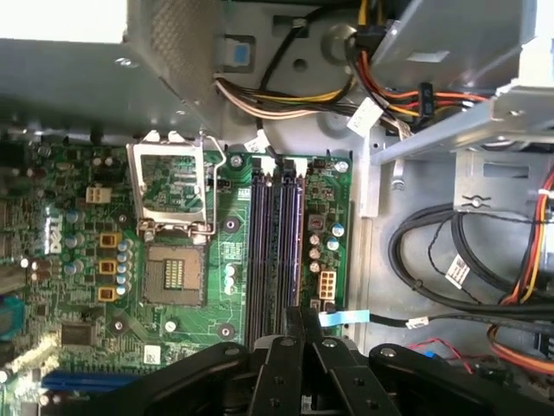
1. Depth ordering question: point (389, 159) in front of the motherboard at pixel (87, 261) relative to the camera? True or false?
True.
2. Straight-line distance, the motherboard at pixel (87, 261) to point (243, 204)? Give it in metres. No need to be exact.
That's roughly 0.12 m.
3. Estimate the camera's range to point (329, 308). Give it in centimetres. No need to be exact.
Depth: 22 cm.
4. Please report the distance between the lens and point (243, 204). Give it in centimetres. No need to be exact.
Estimated at 23 cm.
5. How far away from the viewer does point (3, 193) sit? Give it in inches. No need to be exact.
It's roughly 9 in from the lens.
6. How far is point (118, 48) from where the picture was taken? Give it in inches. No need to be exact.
About 4 in.
